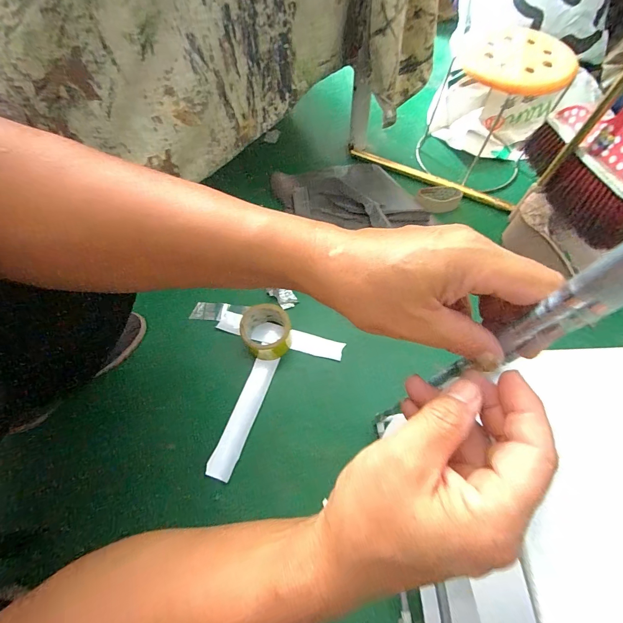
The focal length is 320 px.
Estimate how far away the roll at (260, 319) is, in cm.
60.9
